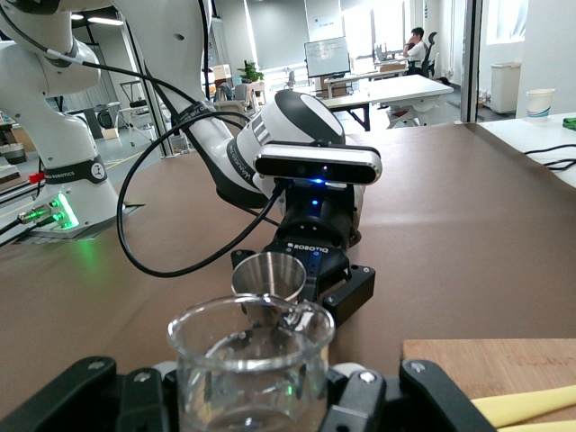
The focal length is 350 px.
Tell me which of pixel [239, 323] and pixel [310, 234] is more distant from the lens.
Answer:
Checking pixel [239, 323] against pixel [310, 234], the farther from the camera turns out to be pixel [310, 234].
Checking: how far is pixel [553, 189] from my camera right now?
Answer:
Looking through the camera, pixel [553, 189] is about 62.3 cm away.
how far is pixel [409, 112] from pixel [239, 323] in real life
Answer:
Pixel [239, 323] and pixel [409, 112] sit about 248.8 cm from each other.
